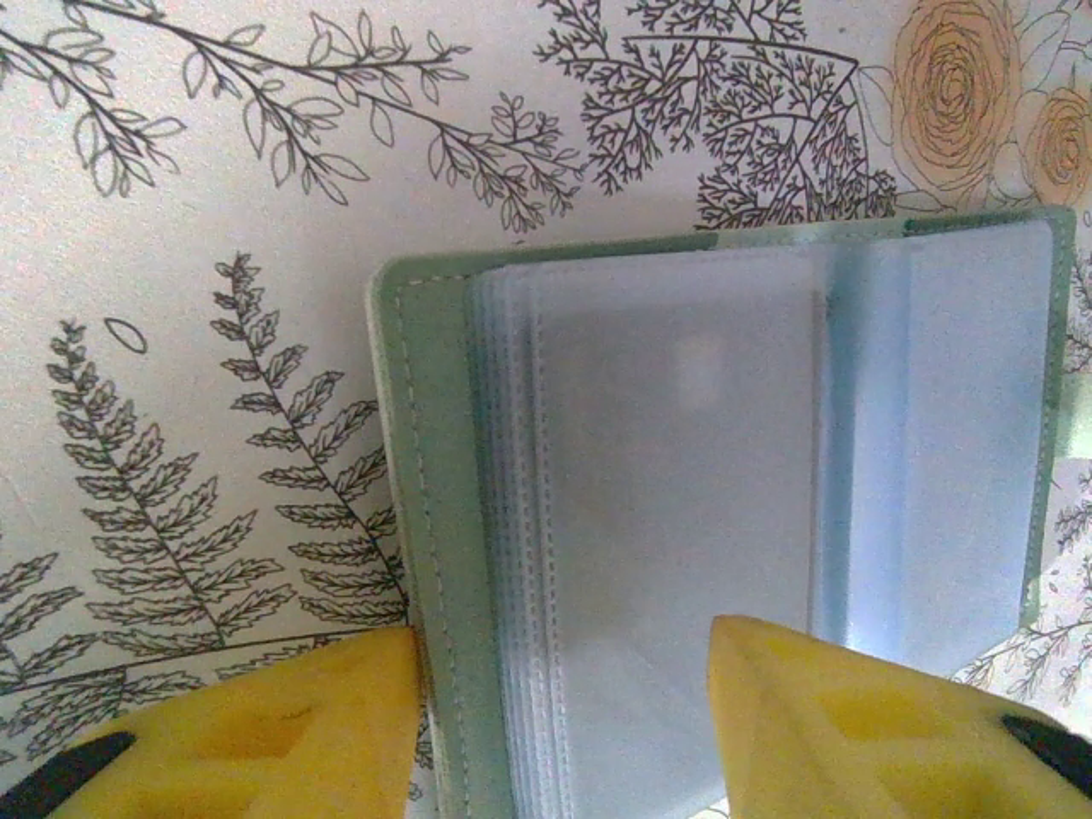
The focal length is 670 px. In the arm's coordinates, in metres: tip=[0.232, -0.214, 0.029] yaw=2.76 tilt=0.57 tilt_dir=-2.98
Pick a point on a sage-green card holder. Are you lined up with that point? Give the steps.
Sage-green card holder: at (794, 427)
Going straight down, the gripper lands at: (555, 645)
Offset right in the image ≈ 0.045 m
Offset up in the image ≈ 0.028 m
Image right, in the arm's axes = (cos(yaw), sin(yaw)) = (cos(2.76), sin(2.76)) = (-0.928, 0.372)
Image up, in the arm's axes = (-sin(yaw), cos(yaw)) = (-0.372, -0.928)
Move = offset right × image right + offset up × image up = 0.045 × (-0.928, 0.372) + 0.028 × (-0.372, -0.928) = (-0.052, -0.009) m
Target = tip + move = (0.232, -0.214) + (-0.052, -0.009) = (0.180, -0.223) m
Length of the move = √((-0.052)² + (-0.009)²) = 0.053 m
Lined up (within 0.02 m)? 0.053 ≥ 0.02, so no
